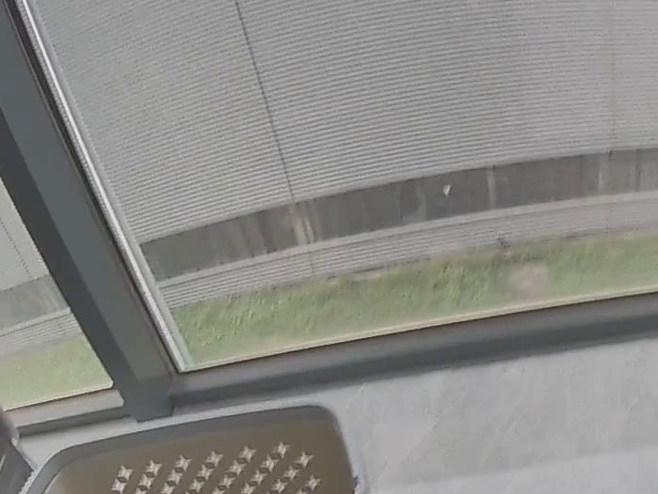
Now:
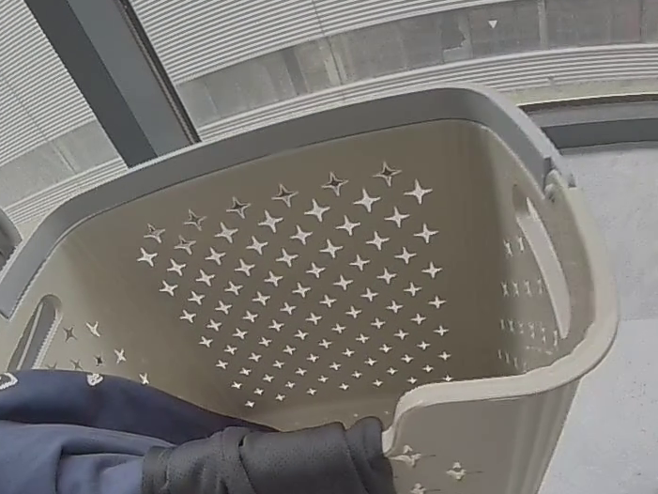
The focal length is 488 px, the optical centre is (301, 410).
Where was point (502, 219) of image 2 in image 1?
[354, 484]
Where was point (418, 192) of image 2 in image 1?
[304, 459]
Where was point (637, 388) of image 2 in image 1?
out of view
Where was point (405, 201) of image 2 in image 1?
[295, 464]
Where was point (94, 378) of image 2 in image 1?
out of view
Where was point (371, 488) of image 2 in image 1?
out of view
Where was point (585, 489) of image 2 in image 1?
out of view
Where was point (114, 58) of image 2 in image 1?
[100, 285]
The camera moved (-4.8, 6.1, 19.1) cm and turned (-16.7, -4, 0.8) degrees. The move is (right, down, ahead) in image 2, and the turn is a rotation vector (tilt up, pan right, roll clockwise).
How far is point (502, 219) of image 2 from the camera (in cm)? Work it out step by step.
In image 1: (354, 484)
Lens distortion: too large to triangulate
Depth ≈ 31.0 cm
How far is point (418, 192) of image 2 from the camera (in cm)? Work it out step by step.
In image 1: (304, 459)
Lens distortion: too large to triangulate
Depth ≈ 34.9 cm
